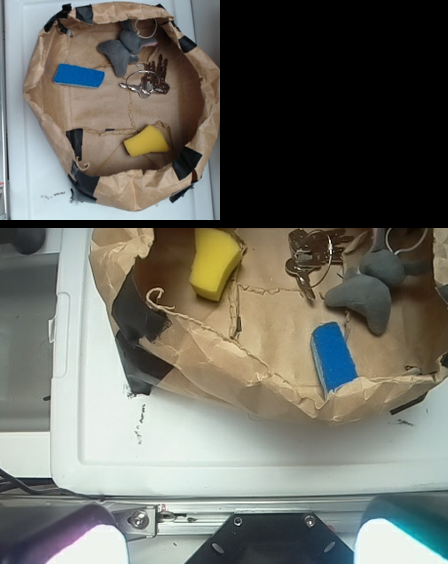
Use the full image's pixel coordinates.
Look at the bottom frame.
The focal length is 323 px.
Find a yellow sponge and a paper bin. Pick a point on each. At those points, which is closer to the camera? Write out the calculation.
Yellow sponge: pixel (213, 263), depth ≈ 26.9 cm
Paper bin: pixel (224, 358), depth ≈ 16.9 cm
Comparison: 16.9 < 26.9
Closer: paper bin
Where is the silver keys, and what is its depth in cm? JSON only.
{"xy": [311, 251], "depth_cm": 29.9}
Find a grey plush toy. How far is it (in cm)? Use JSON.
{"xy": [369, 280], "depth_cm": 26.4}
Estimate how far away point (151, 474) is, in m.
0.286
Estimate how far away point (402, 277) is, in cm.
25.8
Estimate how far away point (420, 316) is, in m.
0.280
